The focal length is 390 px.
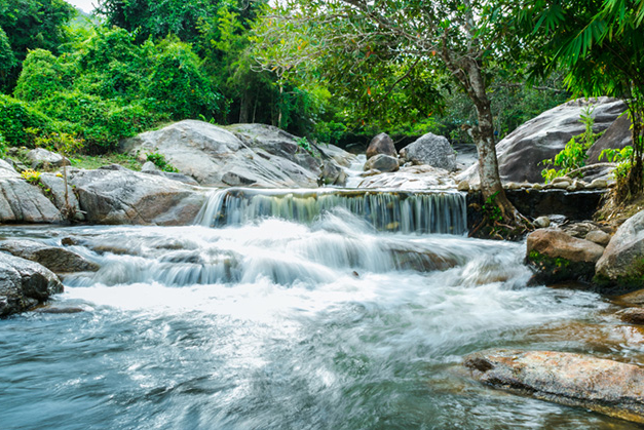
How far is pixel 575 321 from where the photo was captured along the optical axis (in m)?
3.78

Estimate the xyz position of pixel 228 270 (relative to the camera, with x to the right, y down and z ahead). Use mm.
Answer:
(-1363, 812, 5789)

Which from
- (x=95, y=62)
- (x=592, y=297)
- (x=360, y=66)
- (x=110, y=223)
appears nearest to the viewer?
(x=592, y=297)

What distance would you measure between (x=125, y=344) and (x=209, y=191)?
637 cm

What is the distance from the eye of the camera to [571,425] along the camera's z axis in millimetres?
2021

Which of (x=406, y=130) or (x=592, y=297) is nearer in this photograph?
(x=592, y=297)

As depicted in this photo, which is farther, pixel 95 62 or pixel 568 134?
pixel 95 62

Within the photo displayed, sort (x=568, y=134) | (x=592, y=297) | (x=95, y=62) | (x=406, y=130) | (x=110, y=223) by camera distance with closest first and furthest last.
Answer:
1. (x=592, y=297)
2. (x=110, y=223)
3. (x=568, y=134)
4. (x=95, y=62)
5. (x=406, y=130)

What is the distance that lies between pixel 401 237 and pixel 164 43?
53.3 feet

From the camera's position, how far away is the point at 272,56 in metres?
7.97

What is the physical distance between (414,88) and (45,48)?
21.1 m

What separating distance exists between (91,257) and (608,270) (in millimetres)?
6862

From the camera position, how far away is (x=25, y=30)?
20183 mm

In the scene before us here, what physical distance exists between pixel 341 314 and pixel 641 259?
11.1 feet

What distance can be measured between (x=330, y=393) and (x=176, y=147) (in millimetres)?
12213

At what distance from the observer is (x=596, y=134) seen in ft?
34.8

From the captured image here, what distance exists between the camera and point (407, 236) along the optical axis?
8.29 metres

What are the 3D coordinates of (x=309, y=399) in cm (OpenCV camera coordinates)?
(-8, 126, 267)

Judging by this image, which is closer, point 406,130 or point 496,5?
point 496,5

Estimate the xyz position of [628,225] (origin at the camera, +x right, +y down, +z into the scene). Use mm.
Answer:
(3619, 121, 4557)

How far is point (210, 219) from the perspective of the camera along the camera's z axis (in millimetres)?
9131

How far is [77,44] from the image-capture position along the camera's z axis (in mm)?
18343

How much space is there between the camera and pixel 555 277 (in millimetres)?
5147
